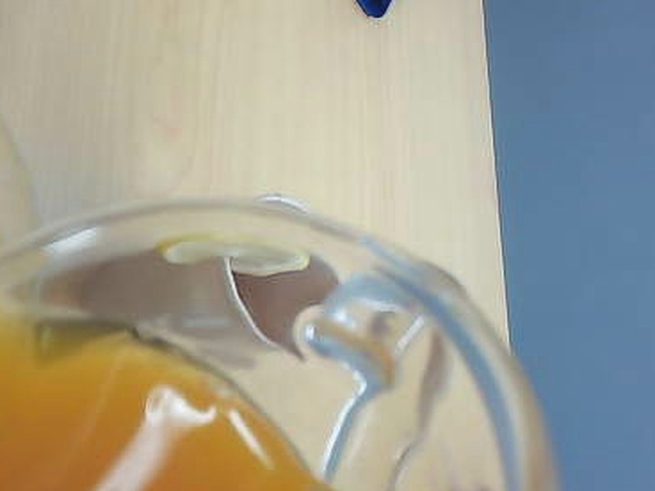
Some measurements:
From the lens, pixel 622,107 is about 1.92 m away.
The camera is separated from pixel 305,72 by 0.53 m.
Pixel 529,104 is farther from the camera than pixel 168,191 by 1.71 m.
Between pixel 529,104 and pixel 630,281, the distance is 0.57 m.
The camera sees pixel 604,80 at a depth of 1.98 m.
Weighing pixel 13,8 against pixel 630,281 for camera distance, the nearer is pixel 13,8.
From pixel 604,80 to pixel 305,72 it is 1.63 m.
